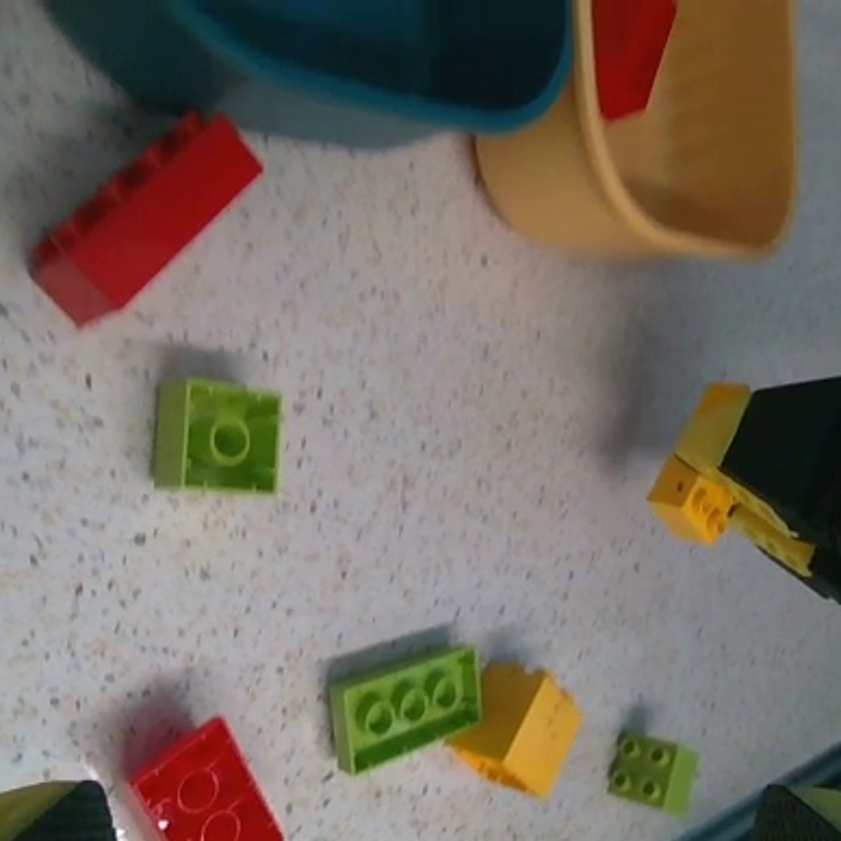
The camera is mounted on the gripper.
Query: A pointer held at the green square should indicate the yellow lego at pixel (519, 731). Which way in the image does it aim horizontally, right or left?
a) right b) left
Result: a
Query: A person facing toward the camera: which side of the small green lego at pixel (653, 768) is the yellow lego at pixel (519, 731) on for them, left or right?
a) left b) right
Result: b
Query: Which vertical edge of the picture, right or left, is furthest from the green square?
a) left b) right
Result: b
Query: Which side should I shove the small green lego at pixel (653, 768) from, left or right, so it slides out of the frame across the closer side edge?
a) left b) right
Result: a
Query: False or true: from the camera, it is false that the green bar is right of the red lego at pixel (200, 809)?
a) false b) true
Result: a
